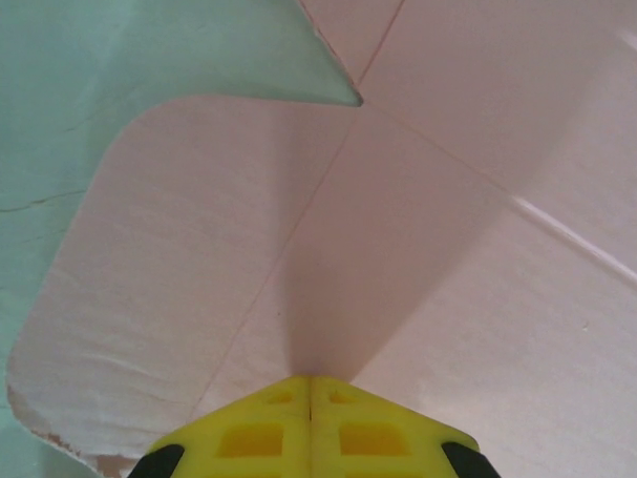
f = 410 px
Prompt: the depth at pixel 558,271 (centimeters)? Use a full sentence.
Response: From the look of it, pixel 558,271 is 9.6 cm from the camera.

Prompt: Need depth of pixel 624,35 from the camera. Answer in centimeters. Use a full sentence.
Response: Along the camera's viewing axis, pixel 624,35 is 8.8 cm out.

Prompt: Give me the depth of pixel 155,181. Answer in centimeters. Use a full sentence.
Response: The distance between the lens and pixel 155,181 is 7.9 cm.

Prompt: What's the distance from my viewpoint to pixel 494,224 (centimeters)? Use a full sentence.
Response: In this image, the depth of pixel 494,224 is roughly 9.2 cm.

